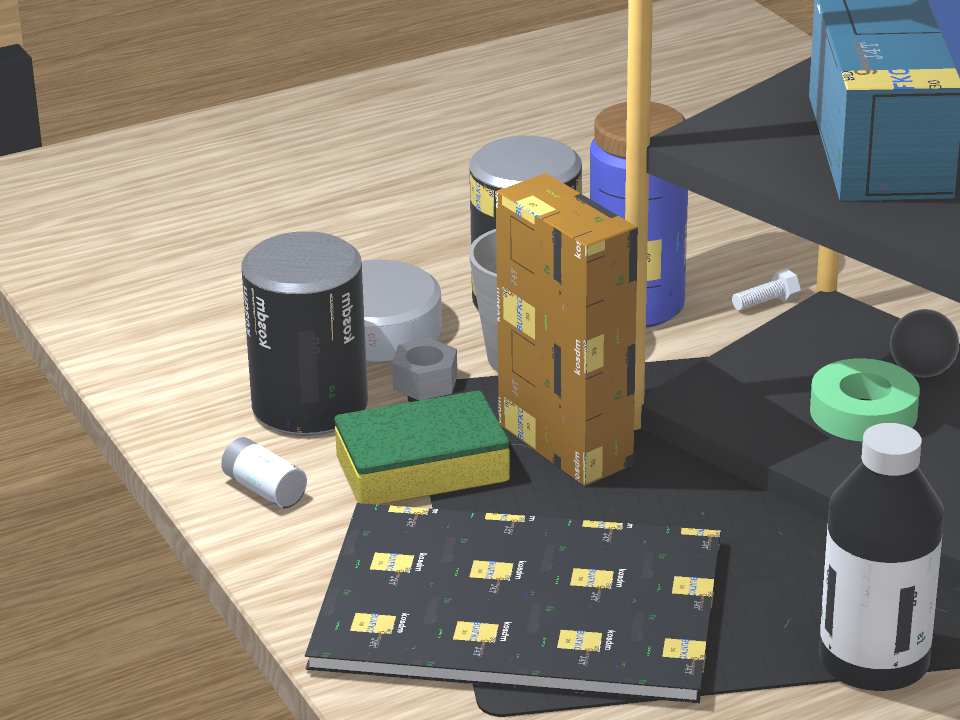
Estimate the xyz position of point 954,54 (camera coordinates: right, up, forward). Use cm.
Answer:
(47.5, 30.6, 254.7)

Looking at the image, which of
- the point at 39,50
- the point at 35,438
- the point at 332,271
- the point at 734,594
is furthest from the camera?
the point at 39,50

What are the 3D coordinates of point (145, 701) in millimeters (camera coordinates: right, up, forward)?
(-318, -325, 2423)

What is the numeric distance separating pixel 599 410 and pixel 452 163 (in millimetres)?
440

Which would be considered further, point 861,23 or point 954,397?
point 954,397

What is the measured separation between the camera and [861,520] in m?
1.323

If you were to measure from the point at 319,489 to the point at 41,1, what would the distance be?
8.018 feet

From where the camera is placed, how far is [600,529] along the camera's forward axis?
1.485 metres

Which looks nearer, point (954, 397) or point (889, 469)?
point (889, 469)

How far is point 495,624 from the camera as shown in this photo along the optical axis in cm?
140.9

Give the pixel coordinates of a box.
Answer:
(566, 326)

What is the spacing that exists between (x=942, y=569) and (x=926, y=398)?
16.5 centimetres

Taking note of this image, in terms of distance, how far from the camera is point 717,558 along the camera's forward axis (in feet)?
4.835

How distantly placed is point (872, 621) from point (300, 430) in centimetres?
41.2

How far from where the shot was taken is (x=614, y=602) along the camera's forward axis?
1.425m

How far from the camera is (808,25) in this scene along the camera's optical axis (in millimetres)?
3723

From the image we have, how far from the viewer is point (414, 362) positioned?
1.647 metres

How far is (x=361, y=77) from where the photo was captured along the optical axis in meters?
2.041
